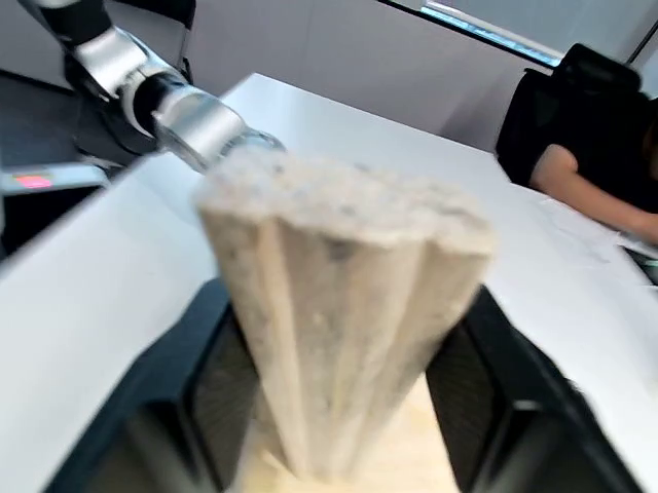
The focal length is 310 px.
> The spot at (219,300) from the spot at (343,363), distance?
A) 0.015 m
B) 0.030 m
B
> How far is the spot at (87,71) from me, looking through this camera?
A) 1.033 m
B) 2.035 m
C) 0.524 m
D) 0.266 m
D
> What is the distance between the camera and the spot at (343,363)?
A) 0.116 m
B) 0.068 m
B
